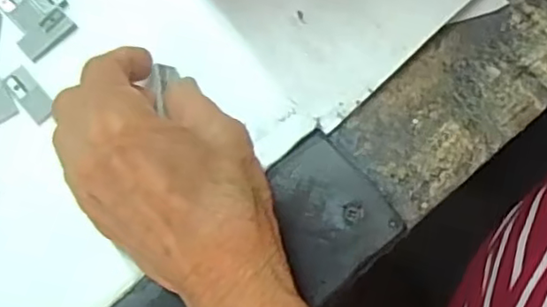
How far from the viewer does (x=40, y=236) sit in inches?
10.78

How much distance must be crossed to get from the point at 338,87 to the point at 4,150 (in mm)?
157

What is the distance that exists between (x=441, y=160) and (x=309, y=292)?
8.6 centimetres

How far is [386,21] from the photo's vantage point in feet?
0.956

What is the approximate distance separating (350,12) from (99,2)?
124 millimetres

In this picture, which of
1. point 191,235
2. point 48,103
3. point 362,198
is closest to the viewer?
point 191,235

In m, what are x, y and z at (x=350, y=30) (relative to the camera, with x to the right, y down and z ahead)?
(0.037, -0.059, 0.293)

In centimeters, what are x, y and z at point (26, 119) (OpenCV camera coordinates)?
(-11.6, -1.6, 29.1)

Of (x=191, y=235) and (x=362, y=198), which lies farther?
(x=362, y=198)

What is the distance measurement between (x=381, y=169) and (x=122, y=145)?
120 mm

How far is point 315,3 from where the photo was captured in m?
0.296

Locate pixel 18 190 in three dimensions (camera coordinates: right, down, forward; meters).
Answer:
(-0.116, 0.017, 0.283)

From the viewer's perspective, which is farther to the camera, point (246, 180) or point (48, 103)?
point (48, 103)

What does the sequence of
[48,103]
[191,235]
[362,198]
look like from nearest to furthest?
1. [191,235]
2. [362,198]
3. [48,103]

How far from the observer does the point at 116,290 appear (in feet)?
0.842

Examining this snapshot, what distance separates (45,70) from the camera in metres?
0.298

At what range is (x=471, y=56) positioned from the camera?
11.58 inches

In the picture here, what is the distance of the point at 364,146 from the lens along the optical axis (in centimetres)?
28.3

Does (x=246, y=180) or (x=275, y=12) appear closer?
(x=246, y=180)

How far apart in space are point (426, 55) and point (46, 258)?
0.645ft

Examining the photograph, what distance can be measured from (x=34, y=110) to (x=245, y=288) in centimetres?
14.6

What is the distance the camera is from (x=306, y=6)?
296mm

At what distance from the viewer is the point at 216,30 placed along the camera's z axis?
11.89 inches
